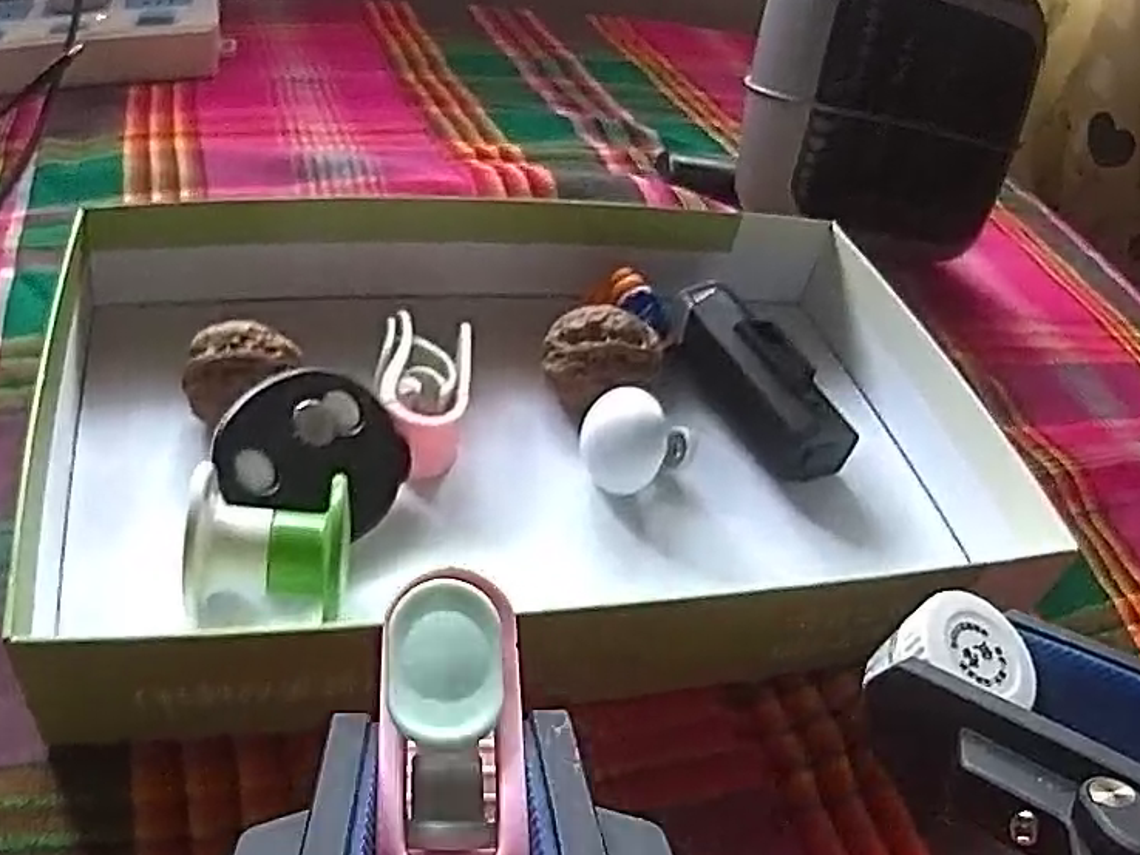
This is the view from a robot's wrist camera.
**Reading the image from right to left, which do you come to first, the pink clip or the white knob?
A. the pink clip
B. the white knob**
B

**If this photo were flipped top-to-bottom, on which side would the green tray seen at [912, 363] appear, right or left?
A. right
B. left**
A

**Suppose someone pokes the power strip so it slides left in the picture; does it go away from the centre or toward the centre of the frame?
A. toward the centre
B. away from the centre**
B

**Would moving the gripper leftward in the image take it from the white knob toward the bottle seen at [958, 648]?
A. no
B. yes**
A

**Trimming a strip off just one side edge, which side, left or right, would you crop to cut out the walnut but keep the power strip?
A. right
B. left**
A

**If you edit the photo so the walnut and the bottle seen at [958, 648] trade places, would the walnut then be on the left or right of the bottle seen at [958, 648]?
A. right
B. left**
A

